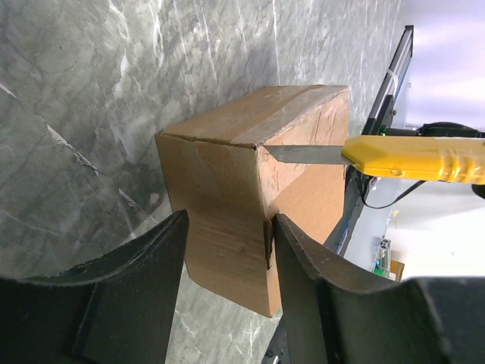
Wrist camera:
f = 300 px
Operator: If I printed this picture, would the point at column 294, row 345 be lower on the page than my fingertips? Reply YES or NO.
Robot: YES
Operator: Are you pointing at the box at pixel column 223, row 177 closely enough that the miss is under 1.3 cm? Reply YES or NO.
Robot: NO
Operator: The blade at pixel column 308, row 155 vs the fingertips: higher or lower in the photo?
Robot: higher
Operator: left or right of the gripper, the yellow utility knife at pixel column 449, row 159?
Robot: right
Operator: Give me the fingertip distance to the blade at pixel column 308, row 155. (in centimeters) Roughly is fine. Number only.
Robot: 6
